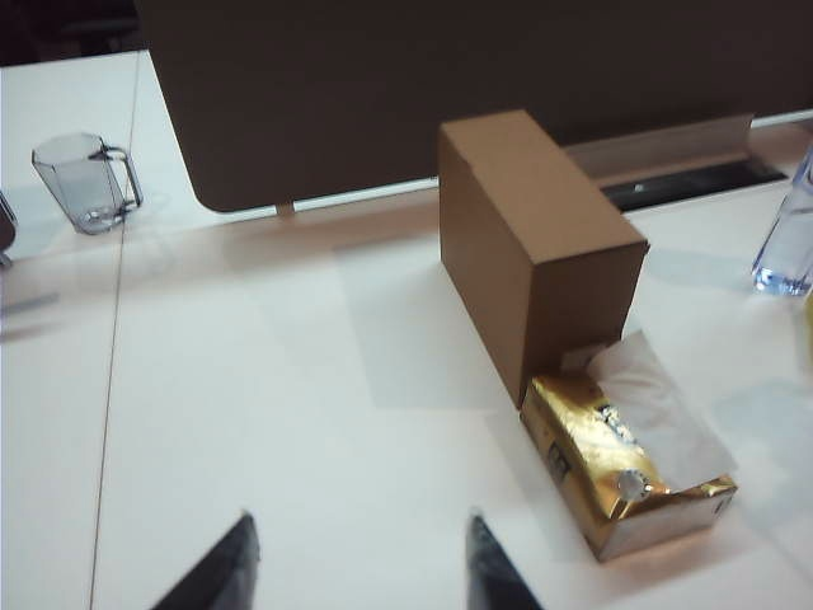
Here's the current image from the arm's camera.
Q: Which way should the camera turn, left or right, for the tissue pack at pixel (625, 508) to leave the frame before whatever is at the centre of the current view does?
A: Left
Q: With the camera turning leftward, would whatever is at the centre of the current view leave the shot earlier or later than the tissue pack?
A: Later
